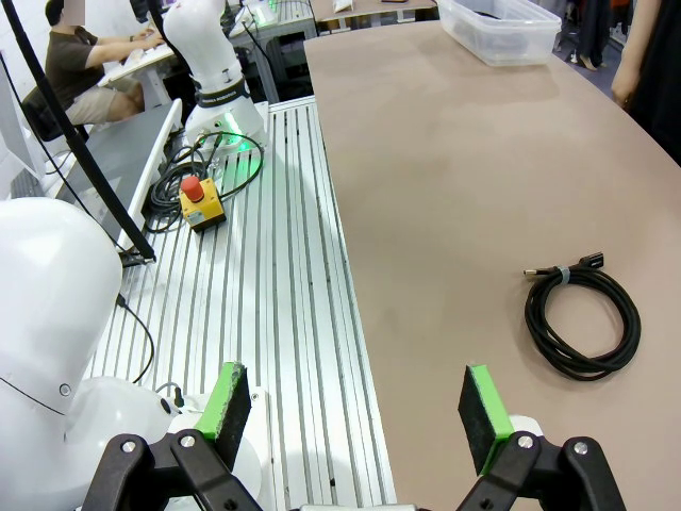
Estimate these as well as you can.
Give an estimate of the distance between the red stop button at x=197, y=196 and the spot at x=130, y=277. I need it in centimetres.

22.0cm

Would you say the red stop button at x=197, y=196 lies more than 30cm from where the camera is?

yes

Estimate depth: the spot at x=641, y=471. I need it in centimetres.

23.8cm

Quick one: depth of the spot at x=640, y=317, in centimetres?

32.0cm

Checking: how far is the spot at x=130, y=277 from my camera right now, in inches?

27.7in

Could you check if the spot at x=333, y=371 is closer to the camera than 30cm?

no

